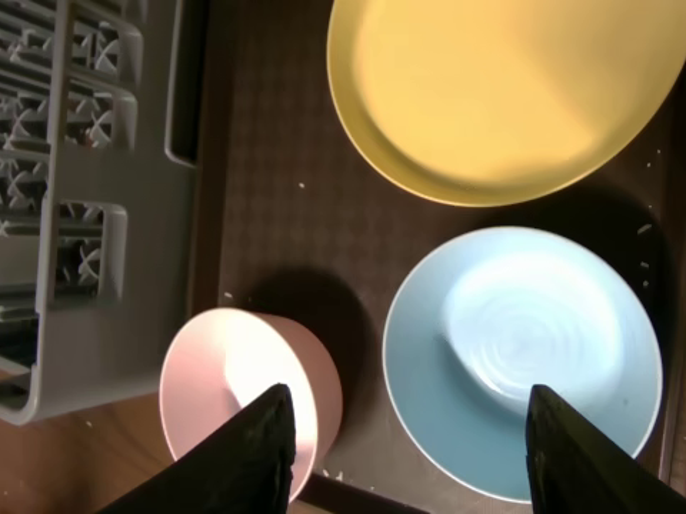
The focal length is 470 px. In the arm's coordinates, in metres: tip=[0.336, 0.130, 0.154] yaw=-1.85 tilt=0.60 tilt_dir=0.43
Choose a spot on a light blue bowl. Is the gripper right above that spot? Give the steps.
Light blue bowl: pixel (518, 314)
Spot straight below the gripper: (529, 327)
Gap right in the picture ≈ -0.006 m
Gap up in the picture ≈ 0.007 m
Picture right, in the arm's axes = (cos(yaw), sin(yaw)) = (cos(-1.85), sin(-1.85)) = (-0.276, -0.961)
Picture up, in the arm's axes = (-sin(yaw), cos(yaw)) = (0.961, -0.276)
Move = gap right × picture right + gap up × picture up = -0.006 × (-0.276, -0.961) + 0.007 × (0.961, -0.276) = (0.008, 0.004) m
New position = tip + move = (0.336, 0.130) + (0.008, 0.004) = (0.344, 0.134) m
Distance to move = √(0.008² + 0.004²) = 0.009 m
Lined up (within 0.02 m)? 0.009 < 0.02, so yes
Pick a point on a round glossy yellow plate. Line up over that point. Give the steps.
Round glossy yellow plate: pixel (496, 92)
Spot straight below the gripper: (529, 327)
Gap right in the picture ≈ -0.018 m
Gap up in the picture ≈ 0.124 m
Picture right, in the arm's axes = (cos(yaw), sin(yaw)) = (cos(-1.85), sin(-1.85)) = (-0.276, -0.961)
Picture up, in the arm's axes = (-sin(yaw), cos(yaw)) = (0.961, -0.276)
Move = gap right × picture right + gap up × picture up = -0.018 × (-0.276, -0.961) + 0.124 × (0.961, -0.276) = (0.124, -0.017) m
New position = tip + move = (0.336, 0.130) + (0.124, -0.017) = (0.460, 0.113) m
Distance to move = √(0.124² + (-0.017)²) = 0.125 m
Lined up to begin with (within 0.02 m)? 0.125 ≥ 0.02, so no
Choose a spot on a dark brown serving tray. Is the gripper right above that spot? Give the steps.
Dark brown serving tray: pixel (315, 234)
Spot straight below the gripper: (529, 327)
Gap right in the picture ≈ -0.134 m
Gap up in the picture ≈ 0.050 m
Picture right, in the arm's axes = (cos(yaw), sin(yaw)) = (cos(-1.85), sin(-1.85)) = (-0.276, -0.961)
Picture up, in the arm's axes = (-sin(yaw), cos(yaw)) = (0.961, -0.276)
Move = gap right × picture right + gap up × picture up = -0.134 × (-0.276, -0.961) + 0.050 × (0.961, -0.276) = (0.085, 0.115) m
New position = tip + move = (0.336, 0.130) + (0.085, 0.115) = (0.421, 0.245) m
Distance to move = √(0.085² + 0.115²) = 0.143 m
Lined up (within 0.02 m)? 0.143 ≥ 0.02, so no
